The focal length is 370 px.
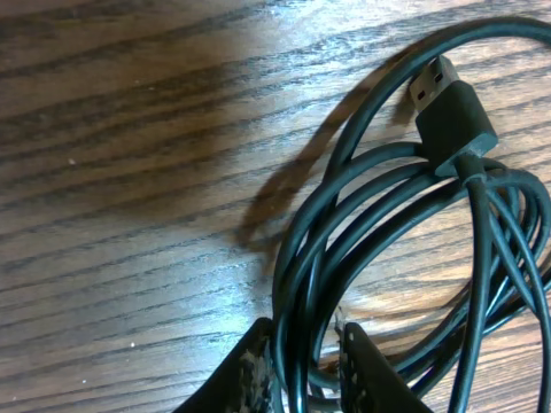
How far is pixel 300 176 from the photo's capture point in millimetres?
105

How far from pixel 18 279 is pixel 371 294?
103mm

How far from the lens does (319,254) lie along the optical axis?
0.10m

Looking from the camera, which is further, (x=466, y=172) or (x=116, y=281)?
(x=116, y=281)

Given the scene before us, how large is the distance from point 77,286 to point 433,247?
10.9 centimetres

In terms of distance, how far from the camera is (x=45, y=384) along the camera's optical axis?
11.9 centimetres

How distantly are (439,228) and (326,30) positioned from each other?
0.07 metres

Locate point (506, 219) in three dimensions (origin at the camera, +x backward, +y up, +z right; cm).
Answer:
(-10.7, -0.4, 7.1)

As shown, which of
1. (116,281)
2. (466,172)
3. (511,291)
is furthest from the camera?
(511,291)

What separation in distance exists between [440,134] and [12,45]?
0.10m

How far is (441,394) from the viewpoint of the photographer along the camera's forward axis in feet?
0.51

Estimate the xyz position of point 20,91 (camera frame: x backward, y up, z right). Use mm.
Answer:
(-87, 25, -55)

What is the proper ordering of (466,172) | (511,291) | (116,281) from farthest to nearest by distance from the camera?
(511,291)
(116,281)
(466,172)

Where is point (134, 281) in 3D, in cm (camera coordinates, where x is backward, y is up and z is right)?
(-11.0, -2.1, -4.0)

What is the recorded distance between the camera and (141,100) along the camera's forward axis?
91 millimetres

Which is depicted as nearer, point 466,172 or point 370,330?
point 466,172

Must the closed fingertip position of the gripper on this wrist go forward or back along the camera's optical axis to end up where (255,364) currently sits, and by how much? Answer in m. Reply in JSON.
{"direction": "back", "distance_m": 0.023}

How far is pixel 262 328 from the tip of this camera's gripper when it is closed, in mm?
15

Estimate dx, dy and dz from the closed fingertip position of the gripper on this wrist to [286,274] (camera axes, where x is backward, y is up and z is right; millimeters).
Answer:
(-6, 16, -6)

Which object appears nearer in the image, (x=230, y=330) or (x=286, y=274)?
(x=286, y=274)

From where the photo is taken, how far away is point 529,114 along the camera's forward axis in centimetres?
10.9

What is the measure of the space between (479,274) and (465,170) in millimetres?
25

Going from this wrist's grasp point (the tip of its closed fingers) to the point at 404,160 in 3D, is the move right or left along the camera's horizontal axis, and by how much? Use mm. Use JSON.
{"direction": "right", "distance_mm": 29}

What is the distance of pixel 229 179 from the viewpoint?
102mm

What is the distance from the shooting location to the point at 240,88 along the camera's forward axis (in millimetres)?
93

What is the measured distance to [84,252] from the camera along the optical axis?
104 mm

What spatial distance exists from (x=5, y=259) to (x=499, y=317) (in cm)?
16.1
